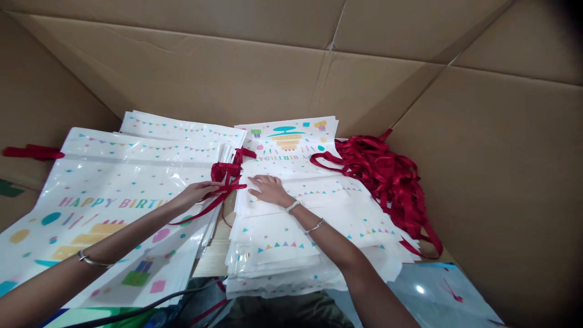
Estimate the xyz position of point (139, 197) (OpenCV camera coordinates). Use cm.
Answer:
(-43.2, 12.3, 40.7)

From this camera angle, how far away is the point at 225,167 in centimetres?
47.5

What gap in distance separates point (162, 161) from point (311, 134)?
55.0 centimetres

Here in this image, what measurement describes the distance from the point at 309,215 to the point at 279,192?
110 millimetres

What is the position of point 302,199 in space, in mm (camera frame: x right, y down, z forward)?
(38, 139, 428)

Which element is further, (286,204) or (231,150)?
(231,150)

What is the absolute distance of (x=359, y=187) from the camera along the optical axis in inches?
19.30

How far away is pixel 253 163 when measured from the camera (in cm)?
54.6

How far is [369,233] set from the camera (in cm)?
37.8

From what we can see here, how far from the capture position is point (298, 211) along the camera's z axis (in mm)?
356

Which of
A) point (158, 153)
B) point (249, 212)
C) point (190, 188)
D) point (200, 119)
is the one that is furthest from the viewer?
point (200, 119)

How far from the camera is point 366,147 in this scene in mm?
609

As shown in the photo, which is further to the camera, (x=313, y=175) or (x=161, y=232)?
(x=313, y=175)

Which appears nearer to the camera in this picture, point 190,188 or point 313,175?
point 190,188

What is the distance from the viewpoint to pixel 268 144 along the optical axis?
639mm

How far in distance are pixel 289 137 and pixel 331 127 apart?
18.7 cm

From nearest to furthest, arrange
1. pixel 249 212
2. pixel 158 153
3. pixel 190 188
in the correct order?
pixel 190 188 < pixel 249 212 < pixel 158 153

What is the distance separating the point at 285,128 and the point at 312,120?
12.0 cm

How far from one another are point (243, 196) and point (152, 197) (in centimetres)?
25.9

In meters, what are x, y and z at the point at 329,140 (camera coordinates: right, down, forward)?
(0.178, -0.145, 0.648)

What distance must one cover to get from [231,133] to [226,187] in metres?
0.26

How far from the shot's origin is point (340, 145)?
0.65 meters

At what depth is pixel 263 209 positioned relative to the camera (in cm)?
39.0
